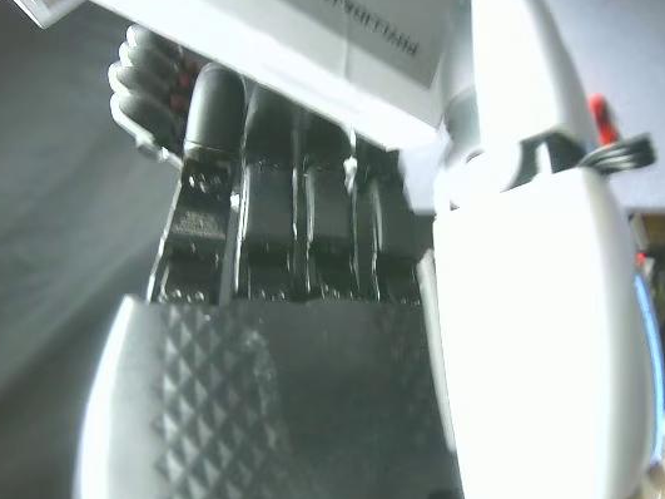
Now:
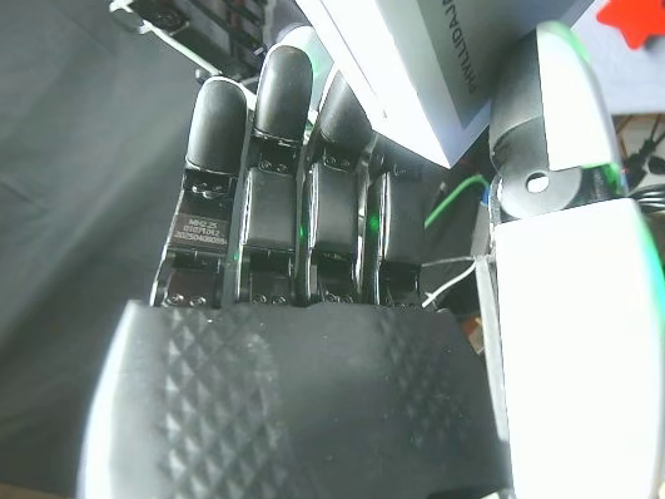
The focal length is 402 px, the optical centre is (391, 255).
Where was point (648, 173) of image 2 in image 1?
hidden
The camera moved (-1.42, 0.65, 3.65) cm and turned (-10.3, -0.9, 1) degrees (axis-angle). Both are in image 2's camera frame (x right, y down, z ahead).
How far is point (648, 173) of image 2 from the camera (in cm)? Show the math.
Same point in image 1: hidden, so can't triangulate
Depth by eye ≈ 78.9 cm
